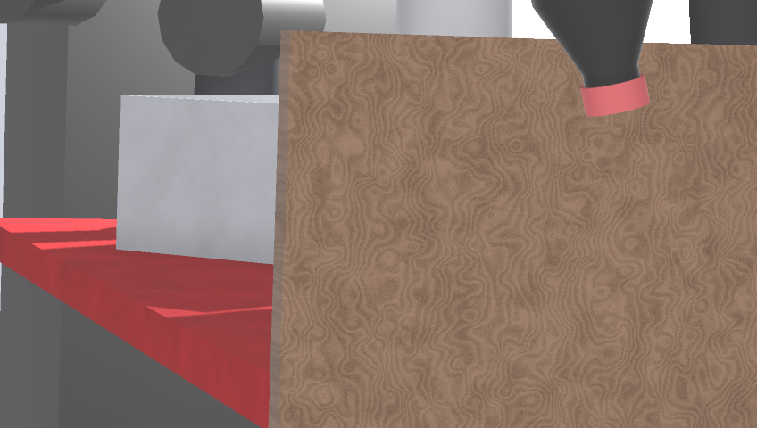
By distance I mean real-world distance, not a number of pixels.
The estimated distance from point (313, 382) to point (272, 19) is 1.0 m.
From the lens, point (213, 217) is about 2.1 m away.
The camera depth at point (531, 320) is 1.4 m.
